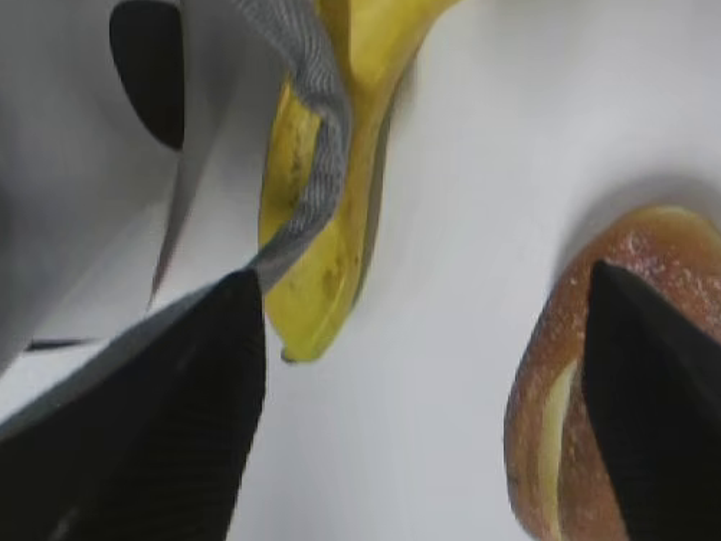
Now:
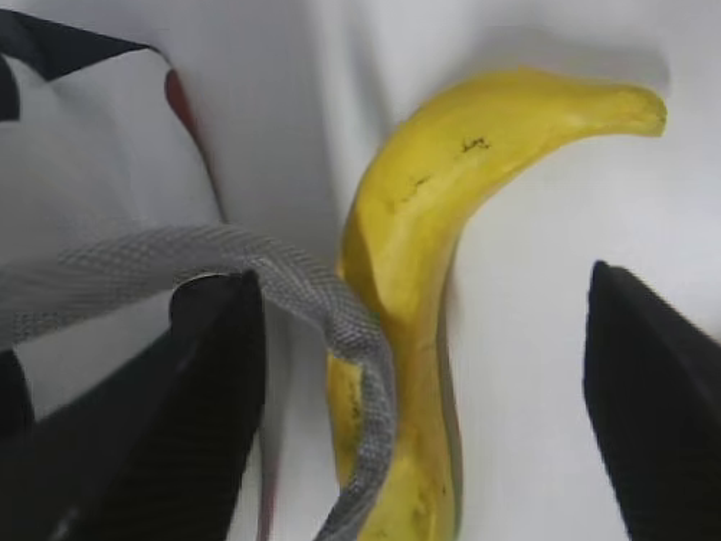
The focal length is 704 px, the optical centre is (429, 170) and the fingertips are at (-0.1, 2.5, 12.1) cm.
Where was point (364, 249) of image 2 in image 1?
[346, 3]
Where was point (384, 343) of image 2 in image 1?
[347, 103]
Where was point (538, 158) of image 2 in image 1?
out of view
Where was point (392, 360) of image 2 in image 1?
[351, 120]
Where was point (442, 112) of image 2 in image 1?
out of view
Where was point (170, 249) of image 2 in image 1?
out of view
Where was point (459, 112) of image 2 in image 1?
out of view
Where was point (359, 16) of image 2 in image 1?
out of view
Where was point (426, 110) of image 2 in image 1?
out of view
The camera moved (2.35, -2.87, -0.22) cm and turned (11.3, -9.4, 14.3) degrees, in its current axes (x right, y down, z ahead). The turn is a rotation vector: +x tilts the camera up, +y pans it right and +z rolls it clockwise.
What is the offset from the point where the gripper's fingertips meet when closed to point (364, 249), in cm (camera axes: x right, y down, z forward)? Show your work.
Same point in image 1: (346, 3)
Lens distortion: small
Without the rotation = (346, 3) rotated by (-11.3, 9.4, -14.3) degrees = (441, 155)
Disparity in y = 155 - 249 = -94 px
Pixels from centre = 155 - 170 = -15 px
Depth = (focal length * move down - pixels from centre * move ahead) / disparity = (704 * (-2.87) - (-15) * (-0.22)) / (-94) = (-2020.48 - 3.3) / (-94) = -2023.78 / (-94) = 21.5 cm
Right of the camera = (x - centre x) * depth / focal length = (364 - 429) * 21.5 / 704 = -2.0 cm
Down from the camera = (y - centre y) * depth / focal length = (249 - 170) * 21.5 / 704 = 2.4 cm
Offset = (right, down, depth) - fingertips = (-2.0, 2.4, 21.5) - (-0.1, 2.5, 12.1) = (-1.9, -0.1, 9.4) cm
Would closing now pinch that exact spot? no
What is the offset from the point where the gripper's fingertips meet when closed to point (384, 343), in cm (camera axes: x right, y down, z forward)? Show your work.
Same point in image 1: (347, 103)
Lens distortion: small
Without the rotation = (347, 103) rotated by (-11.3, 9.4, -14.3) degrees = (465, 249)
Disparity in y = 249 - 343 = -94 px
Pixels from centre = 249 - 170 = 79 px
Depth = (focal length * move down - pixels from centre * move ahead) / disparity = (704 * (-2.87) - 79 * (-0.22)) / (-94) = (-2020.48 - (-17.38)) / (-94) = -2003.1 / (-94) = 21.3 cm
Right of the camera = (x - centre x) * depth / focal length = (384 - 429) * 21.3 / 704 = -1.4 cm
Down from the camera = (y - centre y) * depth / focal length = (343 - 170) * 21.3 / 704 = 5.2 cm
Offset = (right, down, depth) - fingertips = (-1.4, 5.2, 21.3) - (-0.1, 2.5, 12.1) = (-1.3, 2.7, 9.2) cm
Would closing now pinch that exact spot? no
